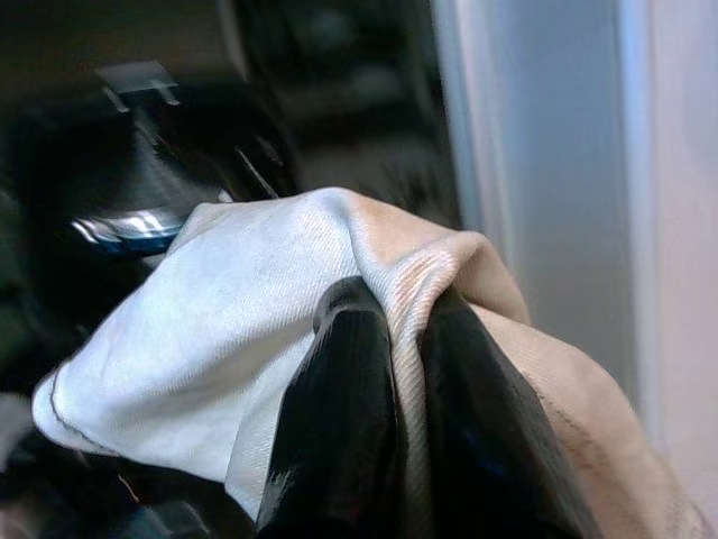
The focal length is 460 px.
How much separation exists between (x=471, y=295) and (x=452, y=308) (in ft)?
0.10

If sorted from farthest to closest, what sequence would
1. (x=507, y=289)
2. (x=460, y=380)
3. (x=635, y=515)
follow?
(x=507, y=289) > (x=635, y=515) > (x=460, y=380)

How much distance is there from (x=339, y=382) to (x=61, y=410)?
119mm

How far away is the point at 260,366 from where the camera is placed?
0.11 m

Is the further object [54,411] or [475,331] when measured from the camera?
[54,411]

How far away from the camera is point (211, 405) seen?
0.12 meters

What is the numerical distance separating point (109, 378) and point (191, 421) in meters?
0.03

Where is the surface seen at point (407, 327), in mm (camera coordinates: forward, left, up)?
(72, -8, -10)

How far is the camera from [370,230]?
9.8 cm

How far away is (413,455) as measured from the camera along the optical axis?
64mm

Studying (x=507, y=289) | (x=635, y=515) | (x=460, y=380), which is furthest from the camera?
(x=507, y=289)

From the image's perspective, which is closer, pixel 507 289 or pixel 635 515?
pixel 635 515

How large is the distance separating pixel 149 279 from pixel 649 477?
13.2 centimetres

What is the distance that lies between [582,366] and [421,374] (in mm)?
44

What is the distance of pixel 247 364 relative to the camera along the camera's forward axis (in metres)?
0.11

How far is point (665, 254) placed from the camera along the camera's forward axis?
275 millimetres

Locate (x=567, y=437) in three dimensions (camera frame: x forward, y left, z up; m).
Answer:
(0.083, -0.038, -0.032)

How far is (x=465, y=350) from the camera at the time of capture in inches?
2.57

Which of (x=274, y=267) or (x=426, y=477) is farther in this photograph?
(x=274, y=267)

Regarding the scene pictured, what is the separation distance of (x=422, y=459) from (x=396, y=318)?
0.02m

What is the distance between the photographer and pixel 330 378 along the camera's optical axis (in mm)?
62

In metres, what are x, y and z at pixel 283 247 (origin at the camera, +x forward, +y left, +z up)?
(0.111, 0.019, 0.004)

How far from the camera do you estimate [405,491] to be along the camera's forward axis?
0.06 meters
